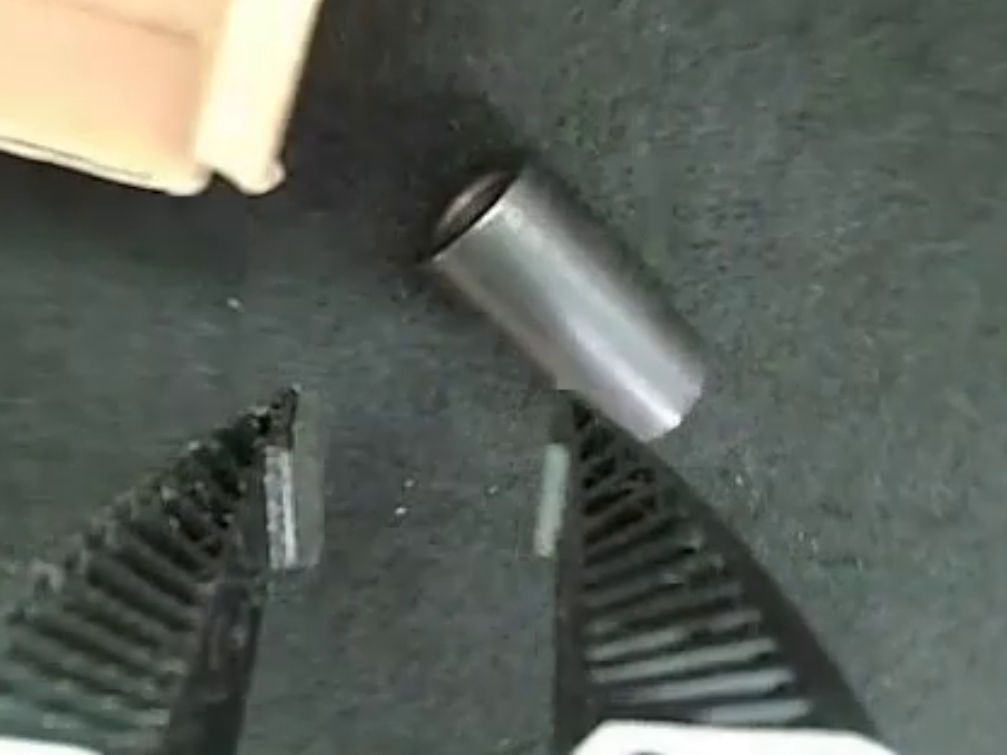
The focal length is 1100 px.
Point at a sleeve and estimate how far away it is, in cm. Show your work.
Position in the image: (570, 301)
Edges: (458, 195), (692, 404)
Apparent size = √((692 - 458)² + (404 - 195)²) = 314 px
True size ≈ 3.9 cm
Distance = focal length × true size / apparent size = 1100 × 3.9 / 314 = 13.7 cm
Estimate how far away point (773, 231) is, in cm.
13.7
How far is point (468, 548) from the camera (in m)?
0.16
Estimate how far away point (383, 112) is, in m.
0.14
